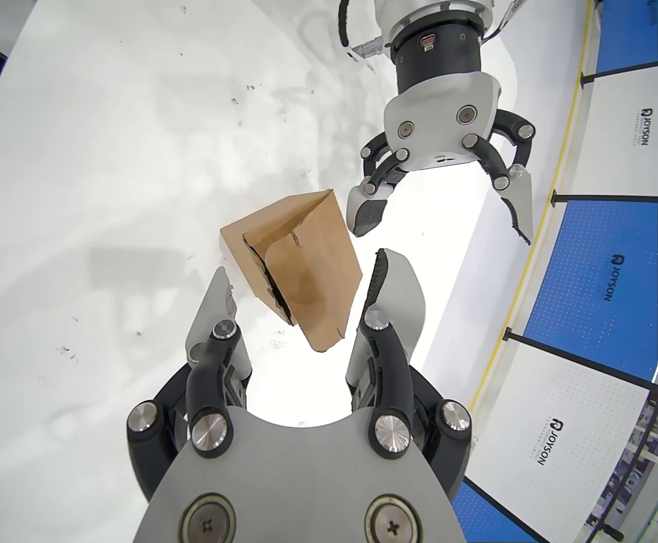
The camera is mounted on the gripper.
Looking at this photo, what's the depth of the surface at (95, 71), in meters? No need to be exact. Roughly 0.17 meters from the viewpoint.
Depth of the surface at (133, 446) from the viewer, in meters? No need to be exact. It's 0.06 meters away.
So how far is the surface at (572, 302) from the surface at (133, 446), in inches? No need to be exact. Straight line: 123 inches.
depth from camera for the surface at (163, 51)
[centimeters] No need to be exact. I'd estimate 19 centimeters.
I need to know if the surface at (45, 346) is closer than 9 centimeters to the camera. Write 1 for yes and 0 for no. 0
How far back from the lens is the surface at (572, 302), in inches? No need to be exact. It's about 81 inches away.
